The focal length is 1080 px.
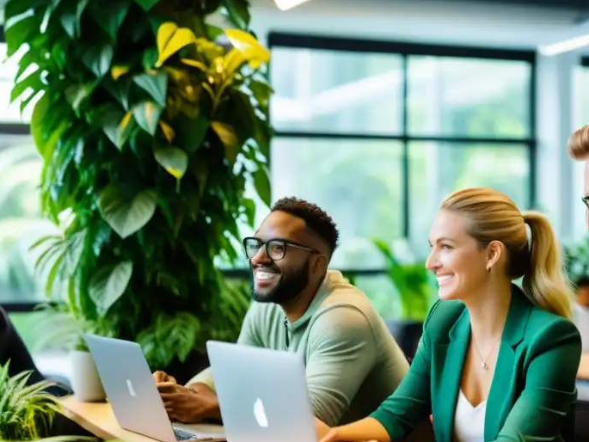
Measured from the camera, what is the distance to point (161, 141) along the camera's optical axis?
410cm

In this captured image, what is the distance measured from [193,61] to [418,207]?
15.6 ft

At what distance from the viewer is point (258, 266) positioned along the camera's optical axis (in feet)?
9.94

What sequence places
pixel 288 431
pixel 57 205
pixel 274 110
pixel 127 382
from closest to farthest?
pixel 288 431
pixel 127 382
pixel 57 205
pixel 274 110

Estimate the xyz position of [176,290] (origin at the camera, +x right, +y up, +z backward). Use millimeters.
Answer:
(-461, -272, -4242)

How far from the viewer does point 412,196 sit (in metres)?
8.60

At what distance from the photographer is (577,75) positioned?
9.04 m

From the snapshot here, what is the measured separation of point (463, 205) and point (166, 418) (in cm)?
88

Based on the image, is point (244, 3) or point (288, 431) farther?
point (244, 3)

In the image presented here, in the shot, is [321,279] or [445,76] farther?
[445,76]

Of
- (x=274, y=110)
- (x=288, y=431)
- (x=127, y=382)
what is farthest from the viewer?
(x=274, y=110)

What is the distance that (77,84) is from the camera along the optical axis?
4181 mm

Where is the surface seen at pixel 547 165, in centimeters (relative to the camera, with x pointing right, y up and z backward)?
(211, 46, -896)

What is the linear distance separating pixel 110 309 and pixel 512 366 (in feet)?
7.43

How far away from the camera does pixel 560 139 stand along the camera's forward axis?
883 centimetres

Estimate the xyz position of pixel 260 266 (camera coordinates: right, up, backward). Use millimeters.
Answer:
(-94, -127, -3027)

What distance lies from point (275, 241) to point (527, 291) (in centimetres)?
80

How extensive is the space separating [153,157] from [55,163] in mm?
395

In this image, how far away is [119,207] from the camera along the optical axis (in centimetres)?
411

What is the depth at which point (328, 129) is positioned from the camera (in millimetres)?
8343

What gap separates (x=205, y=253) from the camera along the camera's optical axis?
4347mm

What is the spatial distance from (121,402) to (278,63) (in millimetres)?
5510

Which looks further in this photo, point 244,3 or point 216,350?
point 244,3
